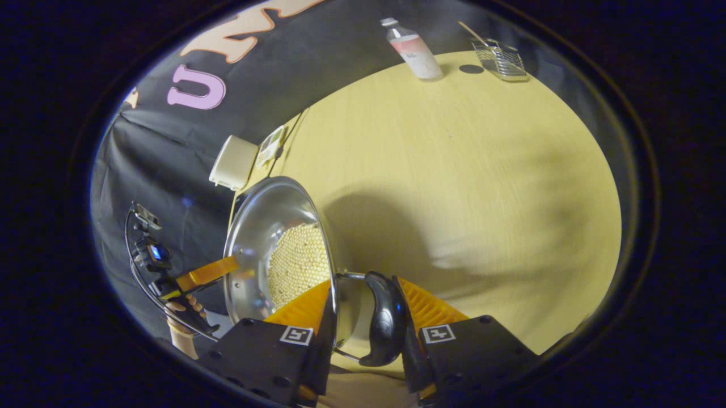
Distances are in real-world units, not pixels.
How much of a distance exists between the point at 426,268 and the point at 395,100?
34.6 centimetres

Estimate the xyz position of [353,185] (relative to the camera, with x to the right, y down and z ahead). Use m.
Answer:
(-0.017, -0.045, 0.302)

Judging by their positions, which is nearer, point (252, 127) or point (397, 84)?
point (397, 84)

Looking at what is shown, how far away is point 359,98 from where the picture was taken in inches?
14.59

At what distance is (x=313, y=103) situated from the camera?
498mm

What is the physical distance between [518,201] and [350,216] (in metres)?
0.241

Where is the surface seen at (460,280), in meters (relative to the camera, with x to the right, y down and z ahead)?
(0.111, 0.094, 0.172)

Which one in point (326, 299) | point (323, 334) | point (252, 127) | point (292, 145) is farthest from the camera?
point (252, 127)

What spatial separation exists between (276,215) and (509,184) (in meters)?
0.329

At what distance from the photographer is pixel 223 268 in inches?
9.02

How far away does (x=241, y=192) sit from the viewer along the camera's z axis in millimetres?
656

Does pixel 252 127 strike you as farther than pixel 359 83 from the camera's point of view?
Yes

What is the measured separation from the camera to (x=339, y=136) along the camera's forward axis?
0.364 metres

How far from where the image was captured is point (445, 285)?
0.180 m

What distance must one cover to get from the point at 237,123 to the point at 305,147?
15.97 inches

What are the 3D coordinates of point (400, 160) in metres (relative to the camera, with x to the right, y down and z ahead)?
(0.056, -0.083, 0.261)

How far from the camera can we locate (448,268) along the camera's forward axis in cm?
18.5

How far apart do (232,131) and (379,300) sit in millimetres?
843

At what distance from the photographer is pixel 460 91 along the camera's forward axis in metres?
0.221

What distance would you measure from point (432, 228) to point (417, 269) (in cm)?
6.1

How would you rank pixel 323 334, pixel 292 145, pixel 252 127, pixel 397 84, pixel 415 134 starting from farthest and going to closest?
pixel 252 127 > pixel 292 145 > pixel 397 84 > pixel 415 134 > pixel 323 334

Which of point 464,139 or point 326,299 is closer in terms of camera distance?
point 326,299

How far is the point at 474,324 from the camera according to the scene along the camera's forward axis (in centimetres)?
5.8
